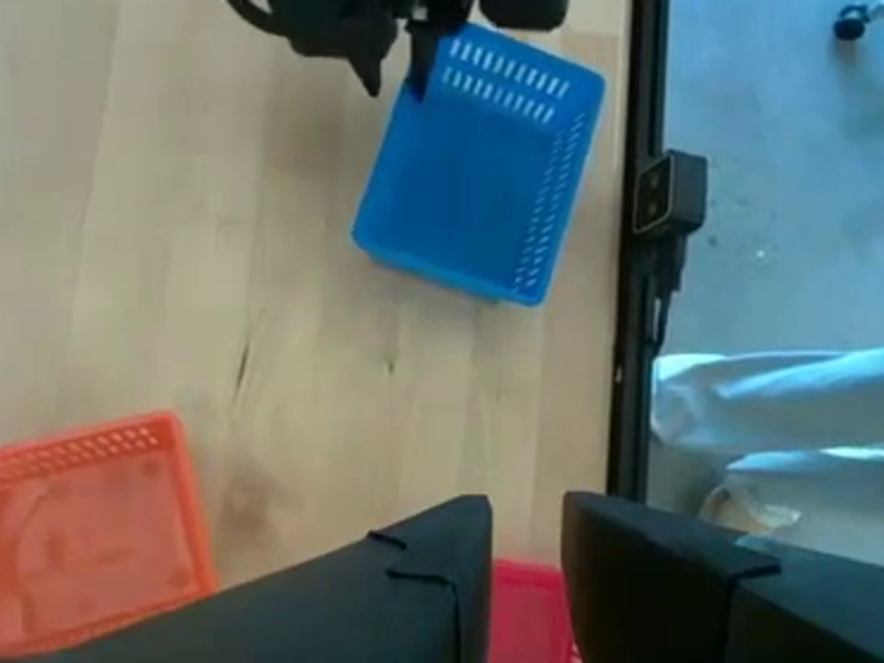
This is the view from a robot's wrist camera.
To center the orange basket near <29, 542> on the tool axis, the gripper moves 0.240 m to the left and 0.162 m down.
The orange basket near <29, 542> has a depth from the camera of 0.420 m.
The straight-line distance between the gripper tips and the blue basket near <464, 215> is 0.415 m.
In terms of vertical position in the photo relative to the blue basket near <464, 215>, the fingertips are further down.
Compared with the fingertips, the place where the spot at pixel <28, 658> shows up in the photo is lower.
